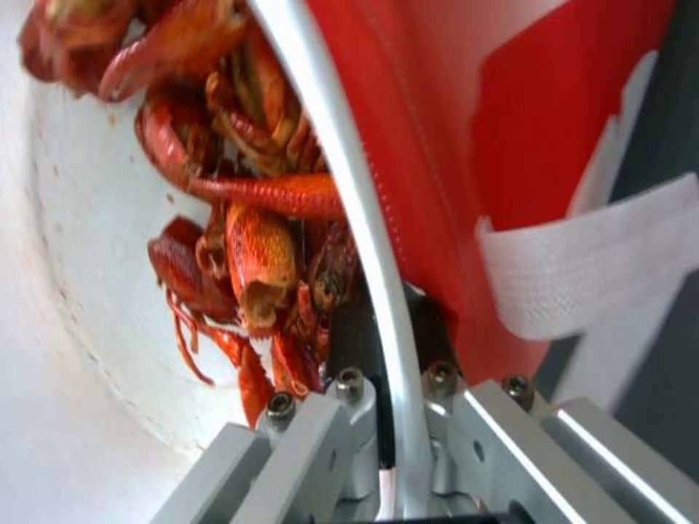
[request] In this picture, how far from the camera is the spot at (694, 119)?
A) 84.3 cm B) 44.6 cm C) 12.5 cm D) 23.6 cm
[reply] D
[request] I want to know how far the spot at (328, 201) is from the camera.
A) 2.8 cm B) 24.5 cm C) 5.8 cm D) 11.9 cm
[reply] D
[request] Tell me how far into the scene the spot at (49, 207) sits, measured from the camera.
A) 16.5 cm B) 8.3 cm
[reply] A
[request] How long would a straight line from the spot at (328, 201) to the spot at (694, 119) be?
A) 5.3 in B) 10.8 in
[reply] B
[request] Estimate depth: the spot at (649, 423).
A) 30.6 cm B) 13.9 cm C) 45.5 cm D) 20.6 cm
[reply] A
